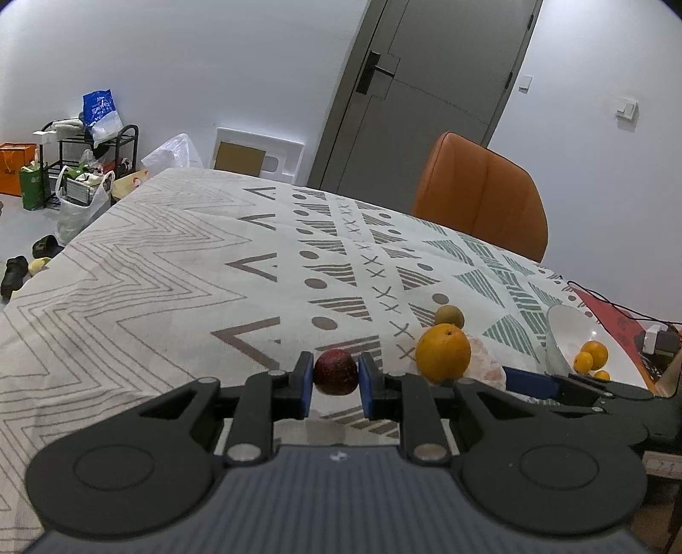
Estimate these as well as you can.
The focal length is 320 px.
[request] Need the closer of the spot at (399, 207) and the spot at (265, 259) to the camera.
[reply] the spot at (265, 259)
[request] ok so the spot at (342, 117) and the spot at (481, 371), which one is further away from the camera in this shot
[reply] the spot at (342, 117)
[request] The spot at (84, 170) — depth?
[reply] 111.3 cm
